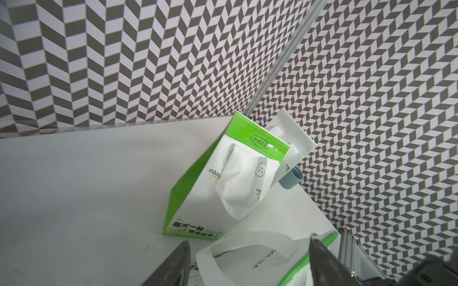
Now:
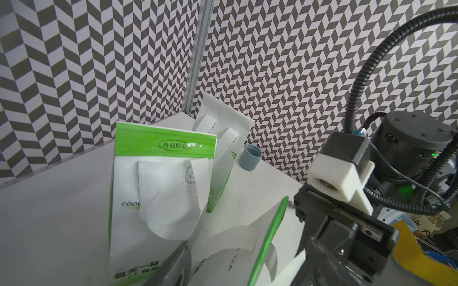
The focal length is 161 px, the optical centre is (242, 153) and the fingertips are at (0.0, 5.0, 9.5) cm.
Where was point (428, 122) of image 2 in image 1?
out of view
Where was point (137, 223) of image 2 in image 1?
[210, 190]
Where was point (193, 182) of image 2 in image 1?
[259, 177]
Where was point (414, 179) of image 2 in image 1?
out of view
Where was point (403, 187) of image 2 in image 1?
out of view
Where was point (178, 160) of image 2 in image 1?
[257, 154]
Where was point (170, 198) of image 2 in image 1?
[241, 181]
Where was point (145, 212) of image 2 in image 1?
[224, 184]
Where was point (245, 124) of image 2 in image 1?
[307, 145]
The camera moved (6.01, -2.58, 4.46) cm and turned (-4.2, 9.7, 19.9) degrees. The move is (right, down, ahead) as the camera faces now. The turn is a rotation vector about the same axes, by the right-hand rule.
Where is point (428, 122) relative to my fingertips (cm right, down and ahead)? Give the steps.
Match in image 1: out of view, so can't triangulate
Depth ≈ 16.8 cm
Right of the camera = (x - centre x) * depth / focal length = (428 - 242) * 16.8 / 161 = 19.4 cm
Down from the camera = (y - centre y) * depth / focal length = (122 - 153) * 16.8 / 161 = -3.2 cm
From the fingertips = (right, down, depth) - fingertips = (19.4, -3.2, 16.8) - (0.0, 5.0, 9.5) = (19.4, -8.2, 7.3) cm
Would the fingertips close on that exact spot? no
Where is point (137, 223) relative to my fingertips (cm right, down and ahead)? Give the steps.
Match in image 1: (210, 190)
Lens distortion: small
Corrected for the turn = (210, 190) rotated by (4.2, -9.7, -19.9) degrees = (195, 193)
Shift in x = 195 - 137 = 58 px
Pixels from centre = 195 - 242 = -47 px
Depth = (focal length * move right - pixels from centre * move ahead) / shift = (161 * 6.01 - (-47) * 4.46) / 58 = (967.61 - (-209.62)) / 58 = 1177.23 / 58 = 20.3 cm
Right of the camera ≈ -13.4 cm
Down from the camera ≈ 8.3 cm
From the fingertips = (right, down, depth) - fingertips = (-13.4, 8.3, 20.3) - (0.0, 5.0, 9.5) = (-13.4, 3.3, 10.8) cm
Would the fingertips close on that exact spot? no
